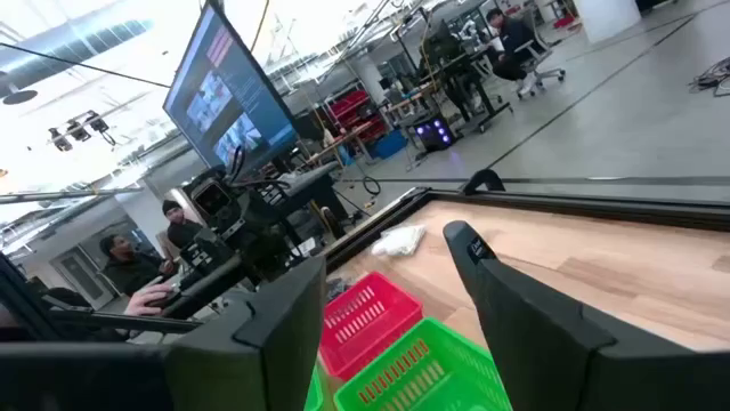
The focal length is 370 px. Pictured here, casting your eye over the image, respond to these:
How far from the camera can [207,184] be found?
0.578 m

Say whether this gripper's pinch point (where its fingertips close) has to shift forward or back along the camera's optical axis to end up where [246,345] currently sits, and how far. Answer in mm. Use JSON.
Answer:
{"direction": "back", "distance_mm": 51}

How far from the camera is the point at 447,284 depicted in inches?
19.03

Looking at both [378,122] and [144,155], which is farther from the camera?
[378,122]

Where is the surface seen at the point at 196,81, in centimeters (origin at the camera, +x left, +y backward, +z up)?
(58.9, -129.0, 44.0)

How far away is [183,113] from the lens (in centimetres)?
143.9

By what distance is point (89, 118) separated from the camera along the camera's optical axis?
12.598 ft

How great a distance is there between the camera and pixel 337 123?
178.09 inches

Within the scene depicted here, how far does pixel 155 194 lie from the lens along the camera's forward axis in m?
4.109

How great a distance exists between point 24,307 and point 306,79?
4.126 metres

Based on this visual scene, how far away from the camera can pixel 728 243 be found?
1.020 ft

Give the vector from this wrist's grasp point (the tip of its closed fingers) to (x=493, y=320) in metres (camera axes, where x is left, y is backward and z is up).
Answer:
(-0.022, 0.017, -0.010)

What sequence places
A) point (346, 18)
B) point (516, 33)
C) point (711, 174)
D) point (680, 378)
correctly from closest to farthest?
point (680, 378) < point (711, 174) < point (516, 33) < point (346, 18)

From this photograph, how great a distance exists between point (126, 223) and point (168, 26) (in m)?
2.114

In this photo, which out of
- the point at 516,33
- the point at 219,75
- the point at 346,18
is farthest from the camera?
the point at 346,18

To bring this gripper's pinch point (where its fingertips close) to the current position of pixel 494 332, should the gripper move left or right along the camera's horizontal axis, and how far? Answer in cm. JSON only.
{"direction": "right", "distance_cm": 2.2}

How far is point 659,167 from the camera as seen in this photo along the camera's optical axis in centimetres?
205.4

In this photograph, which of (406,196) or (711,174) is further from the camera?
(711,174)

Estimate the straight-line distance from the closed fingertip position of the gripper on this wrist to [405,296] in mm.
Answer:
302

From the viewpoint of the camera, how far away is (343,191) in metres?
4.201

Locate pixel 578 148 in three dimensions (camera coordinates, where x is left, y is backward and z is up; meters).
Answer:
(-1.653, -2.835, 0.450)

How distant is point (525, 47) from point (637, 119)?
1334 mm

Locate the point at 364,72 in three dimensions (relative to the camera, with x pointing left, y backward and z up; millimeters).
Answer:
(3, -4534, 1653)

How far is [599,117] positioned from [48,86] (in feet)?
16.948

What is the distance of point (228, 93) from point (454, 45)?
11.606 feet

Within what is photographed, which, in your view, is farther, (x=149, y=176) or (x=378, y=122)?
(x=378, y=122)

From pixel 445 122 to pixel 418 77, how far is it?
66.0cm
